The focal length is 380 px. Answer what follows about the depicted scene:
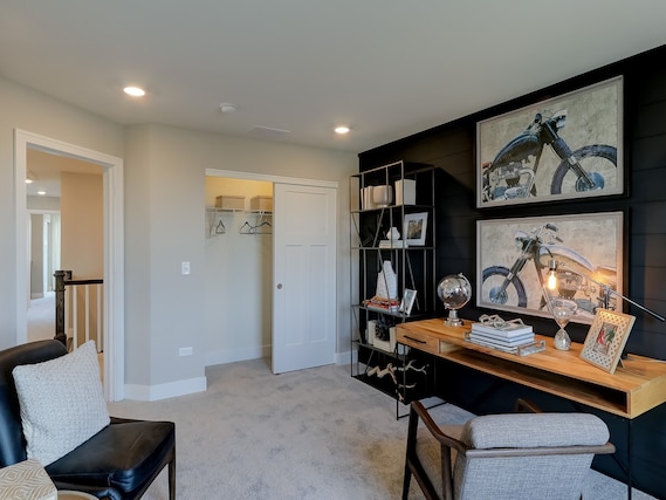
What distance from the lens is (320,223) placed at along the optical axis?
4204mm

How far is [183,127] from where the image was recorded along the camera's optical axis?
11.0 ft

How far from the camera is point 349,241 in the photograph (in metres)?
4.36

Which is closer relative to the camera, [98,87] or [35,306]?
[98,87]

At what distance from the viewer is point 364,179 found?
4.21 meters

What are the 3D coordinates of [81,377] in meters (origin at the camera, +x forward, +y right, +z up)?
(1.71, -1.17, -0.59)

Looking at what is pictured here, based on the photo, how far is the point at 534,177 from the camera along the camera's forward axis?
2631mm

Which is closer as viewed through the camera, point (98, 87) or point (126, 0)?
point (126, 0)

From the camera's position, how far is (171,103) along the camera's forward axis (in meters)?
2.77

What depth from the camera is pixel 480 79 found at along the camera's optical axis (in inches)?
95.8

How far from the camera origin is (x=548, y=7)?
1.71 metres

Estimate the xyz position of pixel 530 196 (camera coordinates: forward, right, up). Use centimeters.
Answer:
(265, 137, 37)

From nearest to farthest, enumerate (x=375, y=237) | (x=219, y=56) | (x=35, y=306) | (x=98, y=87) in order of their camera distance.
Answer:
(x=219, y=56) → (x=98, y=87) → (x=375, y=237) → (x=35, y=306)

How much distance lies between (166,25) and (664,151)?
266cm

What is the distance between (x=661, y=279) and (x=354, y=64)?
81.6 inches

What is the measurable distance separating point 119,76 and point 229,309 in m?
2.73

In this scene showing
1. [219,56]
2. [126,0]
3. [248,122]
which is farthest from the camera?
[248,122]

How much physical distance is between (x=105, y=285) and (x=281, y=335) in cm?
174

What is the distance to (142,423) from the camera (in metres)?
1.89

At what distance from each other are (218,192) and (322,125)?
1.64m

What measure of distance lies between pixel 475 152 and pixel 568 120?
2.25 ft

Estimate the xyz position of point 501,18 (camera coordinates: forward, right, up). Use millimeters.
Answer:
(1785, 785, 1083)
